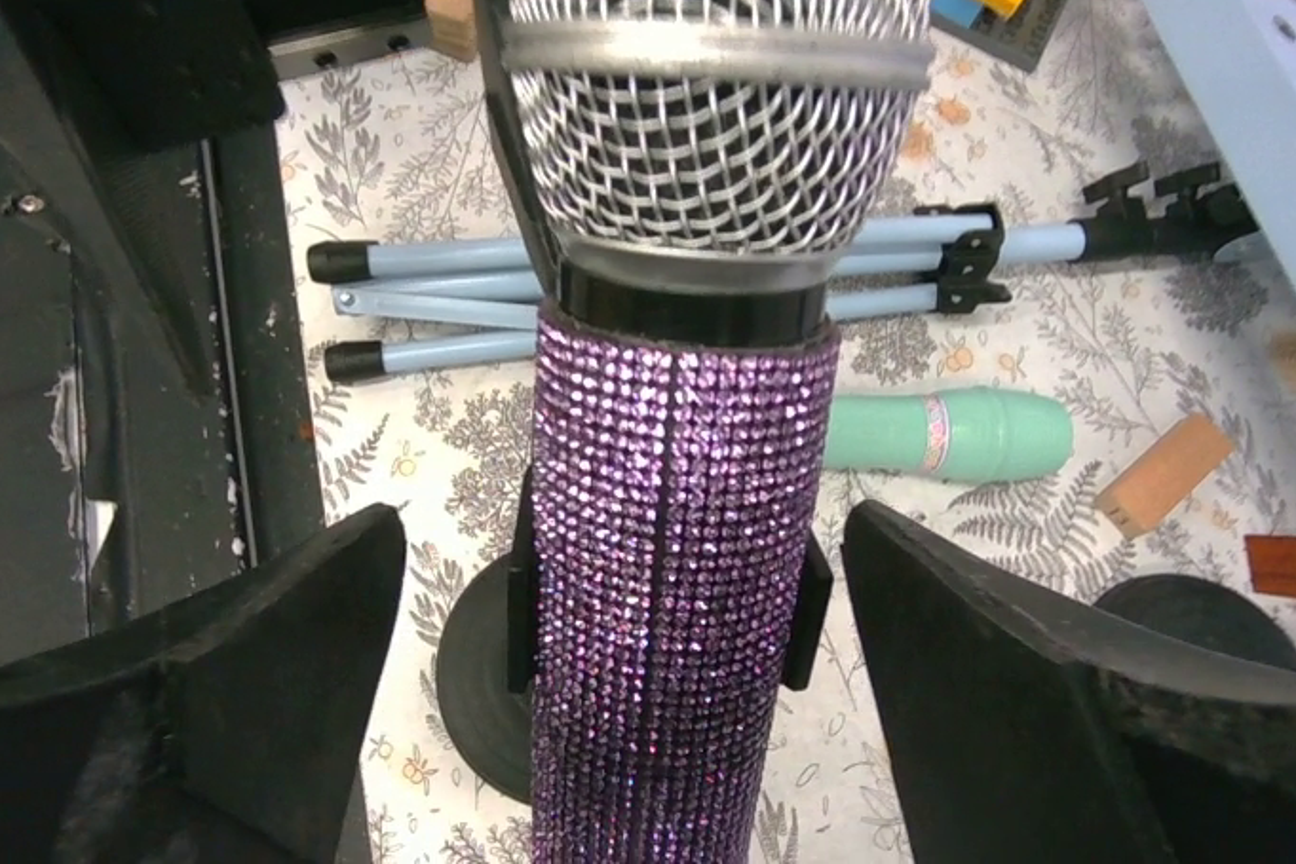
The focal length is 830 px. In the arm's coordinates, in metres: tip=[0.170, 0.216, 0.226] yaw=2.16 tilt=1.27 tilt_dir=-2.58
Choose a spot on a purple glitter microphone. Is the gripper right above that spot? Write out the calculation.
Purple glitter microphone: pixel (717, 71)
Spot straight below the gripper: (622, 518)
Offset right in the image ≈ 0.000 m
Offset up in the image ≈ 0.019 m
Image right, in the arm's axes = (cos(yaw), sin(yaw)) = (cos(2.16), sin(2.16)) = (-0.556, 0.831)
Image up, in the arm's axes = (-sin(yaw), cos(yaw)) = (-0.831, -0.556)
Move = offset right * image right + offset up * image up = 0.000 * (-0.556, 0.831) + 0.019 * (-0.831, -0.556) = (-0.016, -0.011) m
Target = tip + move = (0.170, 0.216) + (-0.016, -0.011) = (0.154, 0.205) m
Length of the move = sqrt((-0.016)^2 + (-0.011)^2) = 0.019 m
Lined up (within 0.02 m)? 0.019 < 0.02, so yes
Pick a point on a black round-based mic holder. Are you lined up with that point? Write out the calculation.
Black round-based mic holder: pixel (481, 711)
Spot straight below the gripper: (622, 518)
Offset right in the image ≈ -0.037 m
Offset up in the image ≈ -0.022 m
Image right, in the arm's axes = (cos(yaw), sin(yaw)) = (cos(2.16), sin(2.16)) = (-0.556, 0.831)
Image up, in the arm's axes = (-sin(yaw), cos(yaw)) = (-0.831, -0.556)
Move = offset right * image right + offset up * image up = -0.037 * (-0.556, 0.831) + (-0.022) * (-0.831, -0.556) = (0.039, -0.019) m
Target = tip + move = (0.170, 0.216) + (0.039, -0.019) = (0.209, 0.197) m
Length of the move = sqrt(0.039^2 + (-0.019)^2) = 0.043 m
Lined up (within 0.02 m)? 0.043 >= 0.02, so no
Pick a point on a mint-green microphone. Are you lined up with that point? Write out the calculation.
Mint-green microphone: pixel (979, 435)
Spot straight below the gripper: (622, 518)
Offset right in the image ≈ 0.177 m
Offset up in the image ≈ 0.094 m
Image right, in the arm's axes = (cos(yaw), sin(yaw)) = (cos(2.16), sin(2.16)) = (-0.556, 0.831)
Image up, in the arm's axes = (-sin(yaw), cos(yaw)) = (-0.831, -0.556)
Move = offset right * image right + offset up * image up = 0.177 * (-0.556, 0.831) + 0.094 * (-0.831, -0.556) = (-0.177, 0.095) m
Target = tip + move = (0.170, 0.216) + (-0.177, 0.095) = (-0.007, 0.311) m
Length of the move = sqrt((-0.177)^2 + 0.095^2) = 0.201 m
Lined up (within 0.02 m)? 0.201 >= 0.02, so no
